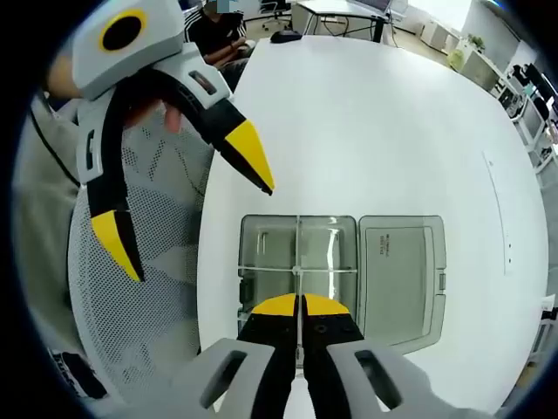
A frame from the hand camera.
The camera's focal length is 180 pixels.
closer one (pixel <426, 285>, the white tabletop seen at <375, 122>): Pixel <426, 285>.
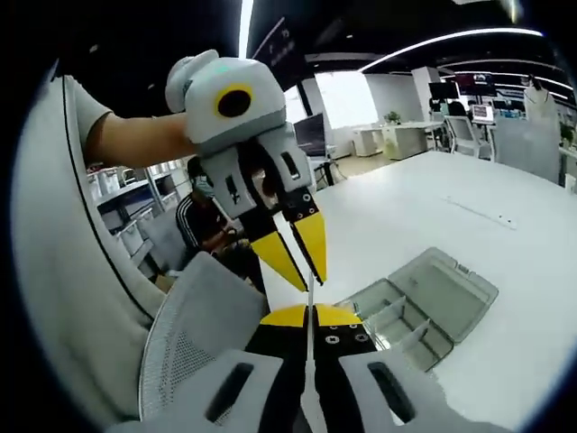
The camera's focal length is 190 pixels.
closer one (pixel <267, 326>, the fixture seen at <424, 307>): Pixel <267, 326>.
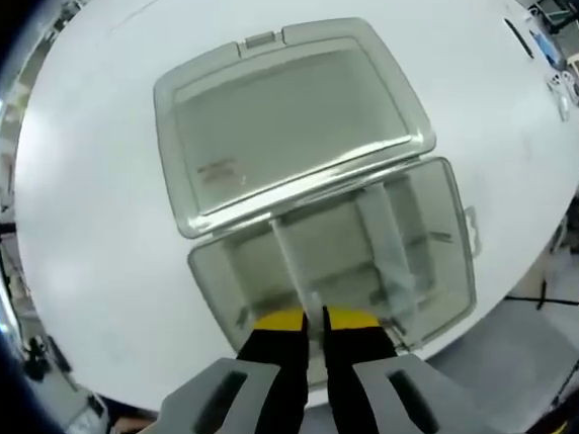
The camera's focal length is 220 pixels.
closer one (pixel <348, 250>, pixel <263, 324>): Pixel <263, 324>.
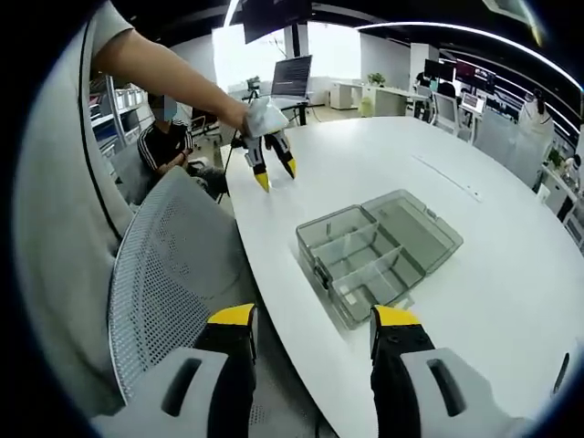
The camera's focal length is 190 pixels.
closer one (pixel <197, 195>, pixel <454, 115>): Pixel <197, 195>.
